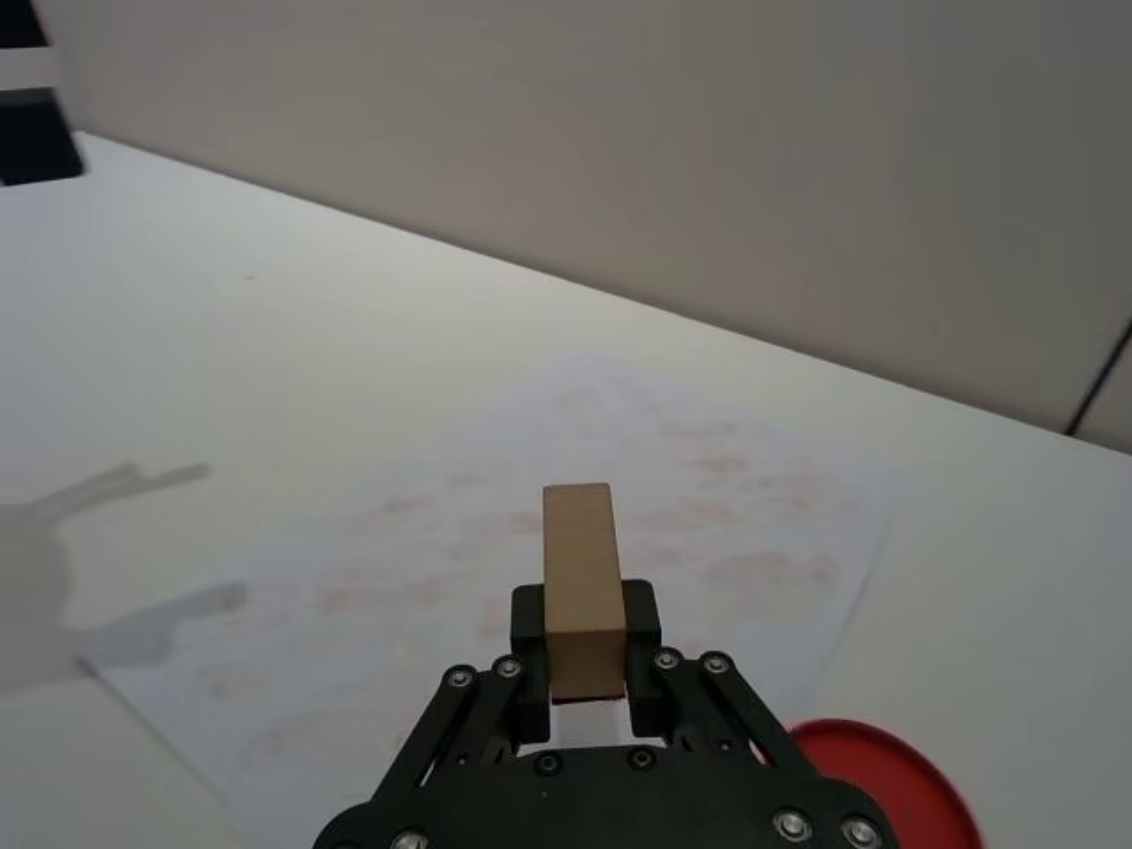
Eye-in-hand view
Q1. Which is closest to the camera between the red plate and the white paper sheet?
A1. the red plate

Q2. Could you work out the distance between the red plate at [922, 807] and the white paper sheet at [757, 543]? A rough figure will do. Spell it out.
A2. twelve centimetres

